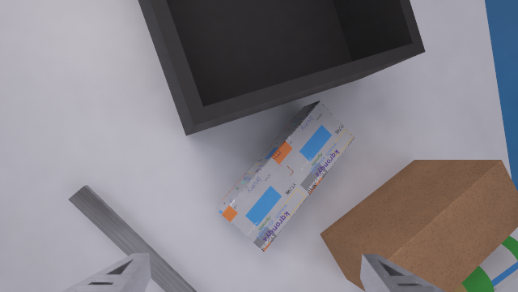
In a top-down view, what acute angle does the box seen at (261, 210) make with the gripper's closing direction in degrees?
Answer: 48 degrees
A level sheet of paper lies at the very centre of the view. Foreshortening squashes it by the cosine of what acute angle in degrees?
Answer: 17 degrees
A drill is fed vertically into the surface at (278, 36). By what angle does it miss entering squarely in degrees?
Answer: 0 degrees
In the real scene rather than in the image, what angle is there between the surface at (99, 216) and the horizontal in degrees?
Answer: 0 degrees
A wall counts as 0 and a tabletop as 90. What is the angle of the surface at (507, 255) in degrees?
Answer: 56 degrees
